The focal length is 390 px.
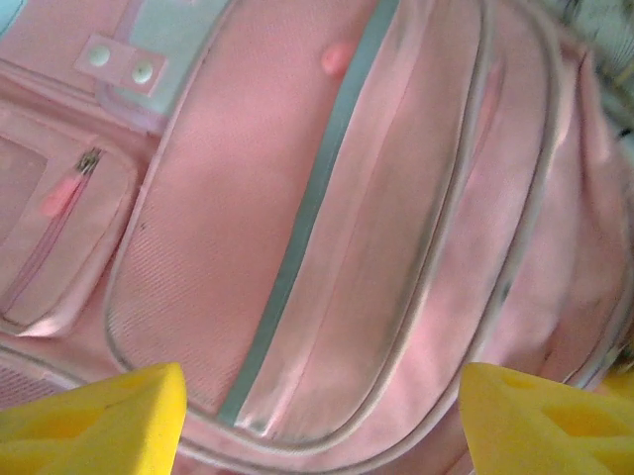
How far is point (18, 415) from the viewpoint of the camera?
0.220ft

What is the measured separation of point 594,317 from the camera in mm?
157

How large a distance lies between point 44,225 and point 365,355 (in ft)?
0.602

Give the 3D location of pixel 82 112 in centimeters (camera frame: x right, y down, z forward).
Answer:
(-13.6, -7.5, 22.7)

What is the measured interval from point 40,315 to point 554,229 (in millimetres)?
250

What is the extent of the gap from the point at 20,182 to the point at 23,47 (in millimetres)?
85

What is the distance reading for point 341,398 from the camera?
169 millimetres

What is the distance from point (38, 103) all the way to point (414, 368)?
258 mm

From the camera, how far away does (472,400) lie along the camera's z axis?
0.088 metres

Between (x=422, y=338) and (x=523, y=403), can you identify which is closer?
(x=523, y=403)

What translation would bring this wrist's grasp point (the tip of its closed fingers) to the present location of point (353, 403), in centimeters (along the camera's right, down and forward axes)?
(1.5, 3.6, 7.5)

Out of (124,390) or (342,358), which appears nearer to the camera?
(124,390)

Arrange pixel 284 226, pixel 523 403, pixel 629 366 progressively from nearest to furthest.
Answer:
1. pixel 523 403
2. pixel 629 366
3. pixel 284 226

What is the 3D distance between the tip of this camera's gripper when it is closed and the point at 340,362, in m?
0.082

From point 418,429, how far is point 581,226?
113mm

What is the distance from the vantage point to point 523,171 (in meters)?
0.171

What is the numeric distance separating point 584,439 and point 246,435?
140 mm

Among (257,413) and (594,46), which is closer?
(257,413)

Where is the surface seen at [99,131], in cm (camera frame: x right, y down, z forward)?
(-12.4, -6.3, 22.4)

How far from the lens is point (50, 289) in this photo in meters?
0.200

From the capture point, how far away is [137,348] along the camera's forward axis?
0.192 meters

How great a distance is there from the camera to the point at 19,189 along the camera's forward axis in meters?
0.220

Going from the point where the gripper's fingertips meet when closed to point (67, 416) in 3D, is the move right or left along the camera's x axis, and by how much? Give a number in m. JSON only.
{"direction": "left", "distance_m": 0.047}

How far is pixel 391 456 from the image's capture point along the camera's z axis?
17.0 cm

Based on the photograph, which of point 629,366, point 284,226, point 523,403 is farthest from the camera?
point 284,226

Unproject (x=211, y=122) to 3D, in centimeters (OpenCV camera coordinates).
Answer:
(-5.6, -6.3, 21.0)

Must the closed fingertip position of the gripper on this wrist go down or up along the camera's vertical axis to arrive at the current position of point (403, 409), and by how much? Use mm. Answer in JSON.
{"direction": "down", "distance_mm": 39}
